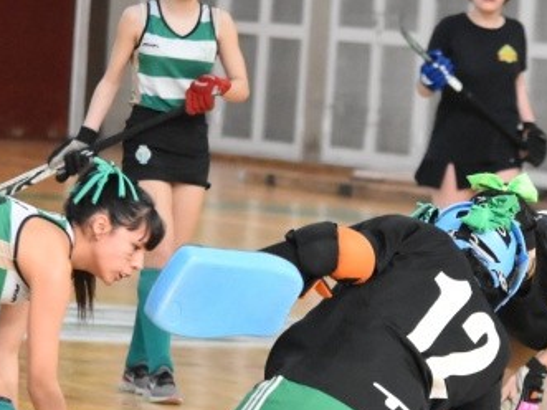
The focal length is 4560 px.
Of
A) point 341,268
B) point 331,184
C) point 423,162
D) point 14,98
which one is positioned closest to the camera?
point 341,268

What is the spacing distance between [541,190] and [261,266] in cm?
3192

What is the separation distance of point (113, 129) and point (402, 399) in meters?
40.3

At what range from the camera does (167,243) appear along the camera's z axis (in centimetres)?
1814

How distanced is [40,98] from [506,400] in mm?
39132

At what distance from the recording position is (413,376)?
1100cm

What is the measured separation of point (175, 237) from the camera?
18.6m

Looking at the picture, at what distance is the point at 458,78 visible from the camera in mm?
22088

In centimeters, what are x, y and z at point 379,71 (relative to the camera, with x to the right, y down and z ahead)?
(112, -140, 4814)

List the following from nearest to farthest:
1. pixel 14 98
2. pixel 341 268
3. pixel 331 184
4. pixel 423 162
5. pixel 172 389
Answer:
1. pixel 341 268
2. pixel 172 389
3. pixel 423 162
4. pixel 331 184
5. pixel 14 98

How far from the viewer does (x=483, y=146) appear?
22.2 meters

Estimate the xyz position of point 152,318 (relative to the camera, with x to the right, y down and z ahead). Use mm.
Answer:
(-277, 260, 10450)

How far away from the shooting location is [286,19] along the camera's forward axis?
49.9m

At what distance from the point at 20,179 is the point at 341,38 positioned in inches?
1372

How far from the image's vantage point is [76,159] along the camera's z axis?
1582cm

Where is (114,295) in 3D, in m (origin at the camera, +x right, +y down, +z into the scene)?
(-0.86, 0.49, 24.79)

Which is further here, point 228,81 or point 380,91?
point 380,91

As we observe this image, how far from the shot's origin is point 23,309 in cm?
1207

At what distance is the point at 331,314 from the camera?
11.0m

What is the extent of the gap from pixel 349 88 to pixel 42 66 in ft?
15.0

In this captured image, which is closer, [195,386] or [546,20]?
[195,386]

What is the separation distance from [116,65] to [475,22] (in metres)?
4.02

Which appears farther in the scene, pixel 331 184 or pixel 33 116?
pixel 33 116
